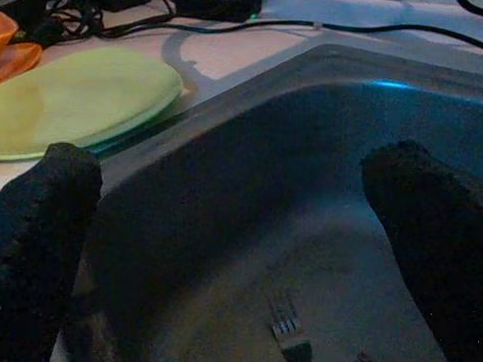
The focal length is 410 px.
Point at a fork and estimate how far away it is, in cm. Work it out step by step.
Pixel: (293, 344)
Endpoints: (276, 338), (301, 327)
Size in pixels = √((301 − 276)² + (338 − 327)²) = 27 px
True size ≈ 2.5 cm
Depth = focal length × true size / size in pixels = 410 × 2.5 / 27 = 38.0 cm
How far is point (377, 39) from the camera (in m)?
0.462
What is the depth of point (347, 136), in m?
0.413
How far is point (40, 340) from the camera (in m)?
0.068
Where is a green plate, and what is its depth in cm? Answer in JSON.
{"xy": [88, 96], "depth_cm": 43.9}
